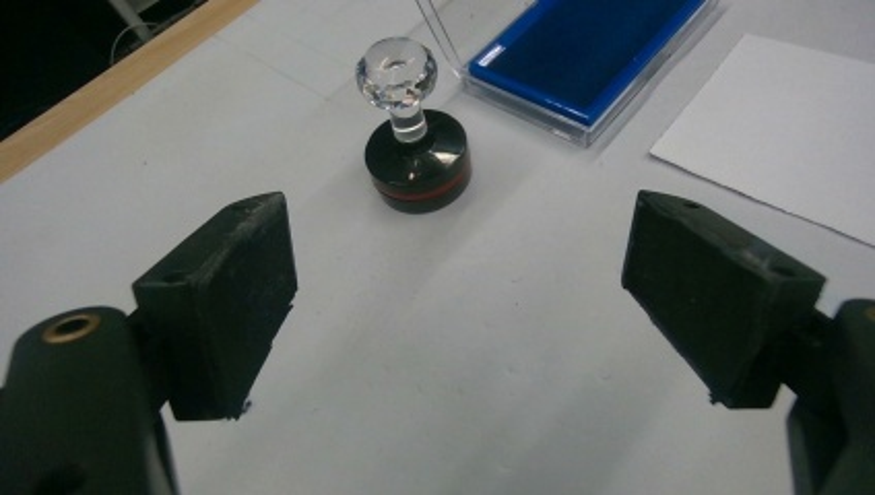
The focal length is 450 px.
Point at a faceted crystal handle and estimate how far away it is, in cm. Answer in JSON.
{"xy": [397, 69], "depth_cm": 18.1}
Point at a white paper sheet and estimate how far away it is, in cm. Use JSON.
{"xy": [772, 130], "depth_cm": 21.5}
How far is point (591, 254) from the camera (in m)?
0.20
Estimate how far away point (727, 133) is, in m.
0.22
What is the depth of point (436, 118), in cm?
22.7
